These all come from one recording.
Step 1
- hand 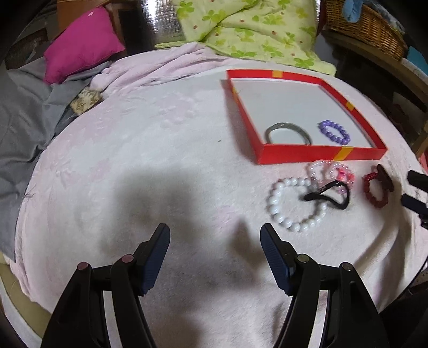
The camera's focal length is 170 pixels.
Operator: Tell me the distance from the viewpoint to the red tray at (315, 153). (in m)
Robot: 0.171 meters
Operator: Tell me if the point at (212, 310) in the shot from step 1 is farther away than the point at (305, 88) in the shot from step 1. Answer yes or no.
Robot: no
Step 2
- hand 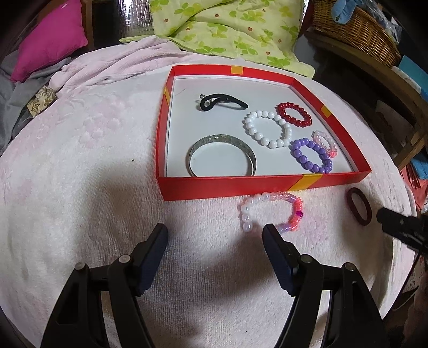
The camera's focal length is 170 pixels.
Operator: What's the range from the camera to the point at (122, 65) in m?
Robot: 0.306 meters
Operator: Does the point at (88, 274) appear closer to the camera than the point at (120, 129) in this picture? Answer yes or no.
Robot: yes
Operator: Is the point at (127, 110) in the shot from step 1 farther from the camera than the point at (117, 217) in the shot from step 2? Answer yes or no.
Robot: yes
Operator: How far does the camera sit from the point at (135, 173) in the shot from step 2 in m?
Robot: 0.146 meters
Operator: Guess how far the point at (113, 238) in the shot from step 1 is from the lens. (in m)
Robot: 0.142 meters
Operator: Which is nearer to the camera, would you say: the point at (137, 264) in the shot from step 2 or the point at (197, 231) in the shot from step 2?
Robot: the point at (137, 264) in the shot from step 2
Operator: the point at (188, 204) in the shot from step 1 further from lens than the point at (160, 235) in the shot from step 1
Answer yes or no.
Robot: yes
